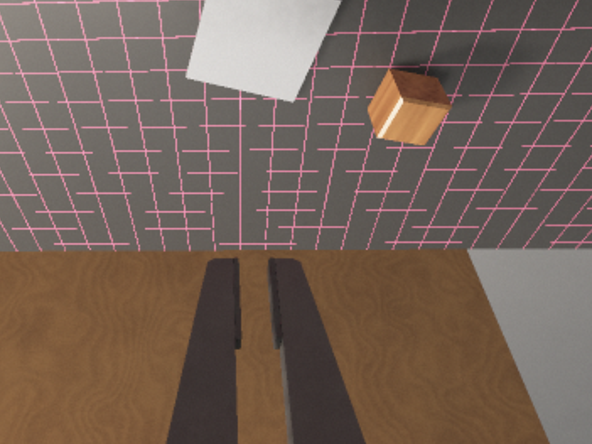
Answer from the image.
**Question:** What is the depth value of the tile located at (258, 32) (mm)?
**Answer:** around 192 mm

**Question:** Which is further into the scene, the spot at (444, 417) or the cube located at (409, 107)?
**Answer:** the spot at (444, 417)

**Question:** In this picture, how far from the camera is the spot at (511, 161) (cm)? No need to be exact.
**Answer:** around 28 cm

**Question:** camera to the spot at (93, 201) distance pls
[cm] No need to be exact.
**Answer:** around 27 cm

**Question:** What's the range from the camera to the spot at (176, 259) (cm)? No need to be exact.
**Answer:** around 65 cm

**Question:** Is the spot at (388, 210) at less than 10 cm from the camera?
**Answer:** no

